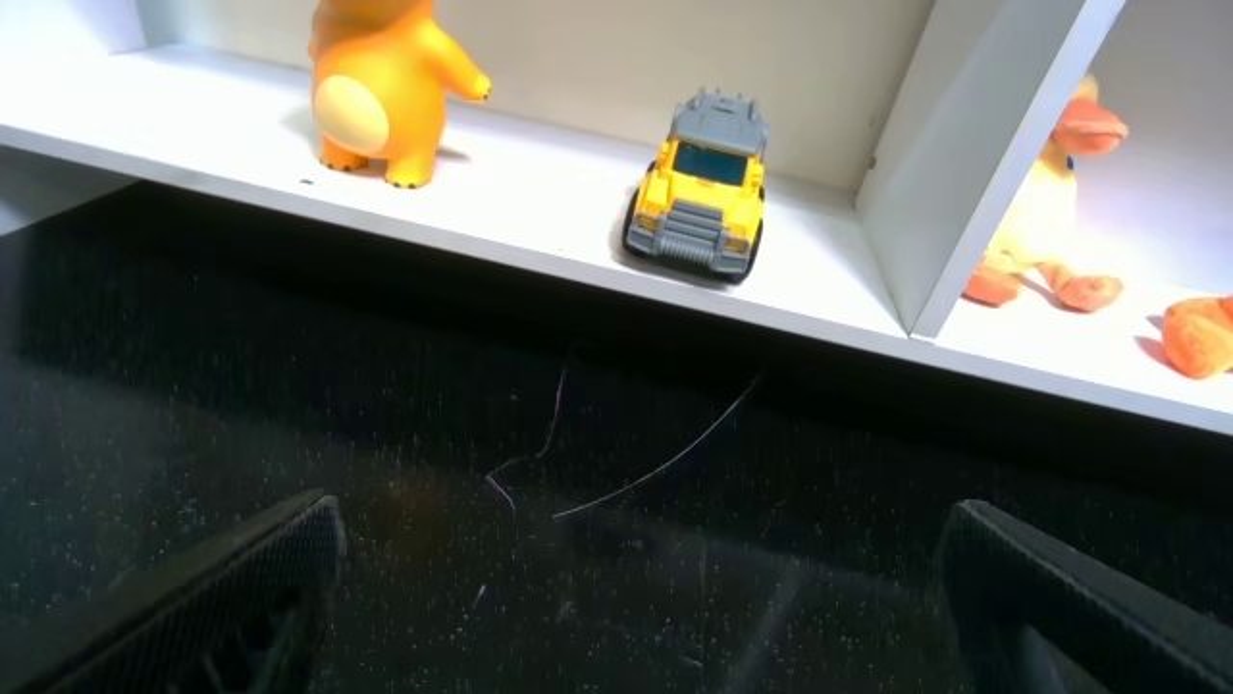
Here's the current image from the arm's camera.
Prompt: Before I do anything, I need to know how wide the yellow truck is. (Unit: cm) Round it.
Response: 5

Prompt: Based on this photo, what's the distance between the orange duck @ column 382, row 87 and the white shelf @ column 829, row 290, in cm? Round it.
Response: 24

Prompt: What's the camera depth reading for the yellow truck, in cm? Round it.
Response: 28

